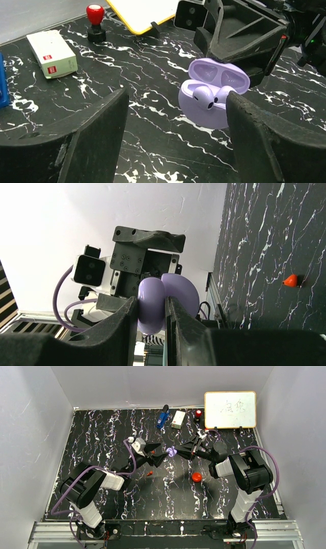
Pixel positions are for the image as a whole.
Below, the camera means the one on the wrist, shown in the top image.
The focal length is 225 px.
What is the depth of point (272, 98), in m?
0.438
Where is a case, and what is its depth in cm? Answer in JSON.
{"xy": [214, 92], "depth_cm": 16.5}
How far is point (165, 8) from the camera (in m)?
0.603
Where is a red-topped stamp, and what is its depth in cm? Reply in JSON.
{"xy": [95, 21], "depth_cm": 47.7}
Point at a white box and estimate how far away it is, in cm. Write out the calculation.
Pixel: (51, 53)
Endpoints: (36, 59), (68, 46)
Size in pixels = √((68 − 36)² + (59 − 46)²) = 35 px
True size ≈ 5.7 cm
Depth = focal length × true size / size in pixels = 225 × 5.7 / 35 = 36.6 cm
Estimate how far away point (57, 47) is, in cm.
40.4
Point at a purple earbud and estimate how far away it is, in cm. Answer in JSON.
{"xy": [204, 95], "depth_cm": 15.9}
